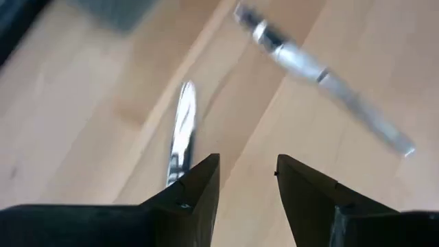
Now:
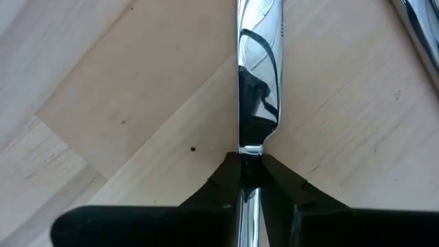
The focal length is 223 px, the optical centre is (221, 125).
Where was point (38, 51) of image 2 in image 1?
[168, 156]
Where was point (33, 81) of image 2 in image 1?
[168, 169]
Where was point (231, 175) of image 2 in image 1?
on the gripper
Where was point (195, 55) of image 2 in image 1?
[236, 138]
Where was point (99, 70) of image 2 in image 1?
[196, 156]
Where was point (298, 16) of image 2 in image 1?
[271, 112]
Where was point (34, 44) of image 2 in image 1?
[166, 153]
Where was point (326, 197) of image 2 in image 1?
on the gripper
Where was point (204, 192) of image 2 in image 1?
on the gripper
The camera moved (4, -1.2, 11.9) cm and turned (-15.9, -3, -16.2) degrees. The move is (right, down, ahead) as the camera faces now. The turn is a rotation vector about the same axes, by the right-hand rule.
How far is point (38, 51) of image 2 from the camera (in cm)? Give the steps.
Same point in image 1: (168, 156)
Lens distortion: small
Corrected for the turn = (168, 156) rotated by (15.9, 3, 16.2) degrees = (182, 80)
Parallax in x = 182 - 38 = 144 px
Pixels from centre = 182 - 221 = -39 px
Depth = (focal length * move right - pixels from centre * move ahead) / parallax = (223 * 4 - (-39) * 11.9) / 144 = (892 - (-464.1)) / 144 = 1356.1 / 144 = 9.4 cm
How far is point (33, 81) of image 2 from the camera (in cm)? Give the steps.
Same point in image 1: (168, 169)
Lens distortion: small
Corrected for the turn = (168, 169) rotated by (15.9, 3, 16.2) degrees = (179, 93)
Parallax in x = 179 - 33 = 146 px
Pixels from centre = 179 - 221 = -42 px
Depth = (focal length * move right - pixels from centre * move ahead) / parallax = (223 * 4 - (-42) * 11.9) / 146 = (892 - (-499.8)) / 146 = 1391.8 / 146 = 9.5 cm
